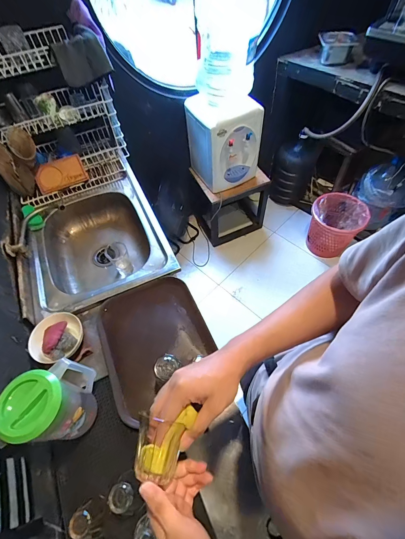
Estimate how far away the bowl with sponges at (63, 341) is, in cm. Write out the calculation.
Edge pixels: (28, 338), (83, 338)
Actual size ≈ 16.1 cm
Size in the image = 83 − 28 = 55 px
Focal length ≈ 270 px
Depth = focal length × actual size / size in the image = 270 × 16.1 / 55 = 79.0 cm
